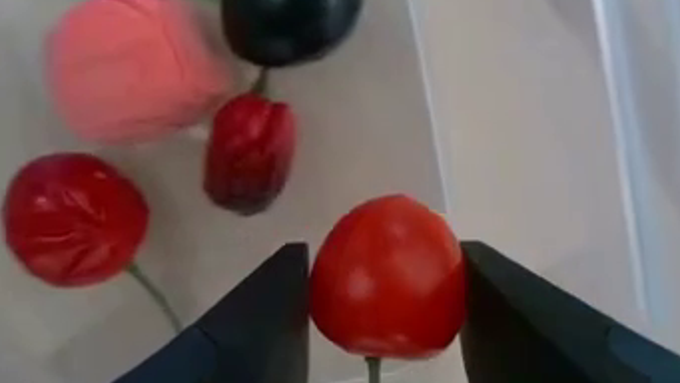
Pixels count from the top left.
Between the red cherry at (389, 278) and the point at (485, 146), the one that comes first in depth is the red cherry at (389, 278).
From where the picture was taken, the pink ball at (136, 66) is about 105 mm away.
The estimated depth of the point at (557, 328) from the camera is 76 mm.
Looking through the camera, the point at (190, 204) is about 133 mm away.
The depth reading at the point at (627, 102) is 127 mm.
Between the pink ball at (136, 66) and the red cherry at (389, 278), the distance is 54 mm.
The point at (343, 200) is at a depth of 132 mm.
